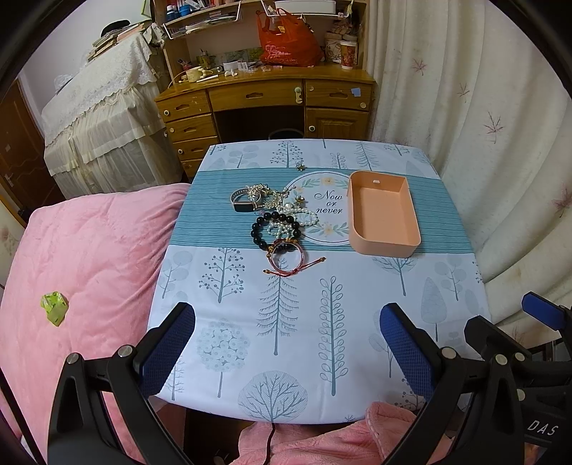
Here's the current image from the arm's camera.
deeper of the spot at pixel (374, 181) and the spot at pixel (193, 175): spot at pixel (193, 175)
estimated depth of the spot at pixel (170, 146) (meters): 1.246
measured depth of the spot at pixel (410, 160) (meters): 0.521
the spot at pixel (248, 58) camera depth (meters): 1.094
the spot at pixel (387, 183) z distance from camera (meters): 0.439
depth reading for the spot at pixel (210, 372) (meters): 0.285
Distance (the spot at pixel (410, 160), the spot at pixel (374, 181)) (meters): 0.208
